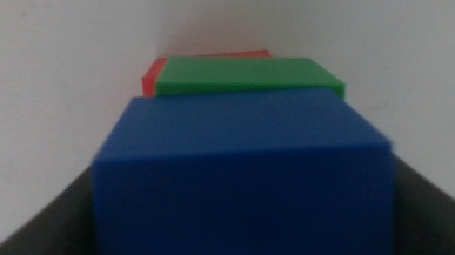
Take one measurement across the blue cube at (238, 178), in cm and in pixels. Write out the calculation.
Real span: about 5.7 cm
Edges: (92, 178), (393, 178)
Span in pixels = 393 - 92 = 301 px
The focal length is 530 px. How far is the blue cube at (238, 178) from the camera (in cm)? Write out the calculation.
Distance = focal length * real span / span in pixels = 530 * 5.7 / 301 = 10.0 cm
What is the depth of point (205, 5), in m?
0.24
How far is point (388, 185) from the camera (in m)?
0.10
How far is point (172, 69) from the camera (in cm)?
19.3
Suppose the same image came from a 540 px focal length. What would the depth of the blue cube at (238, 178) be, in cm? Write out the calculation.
Distance = focal length * real span / span in pixels = 540 * 5.7 / 301 = 10.2 cm
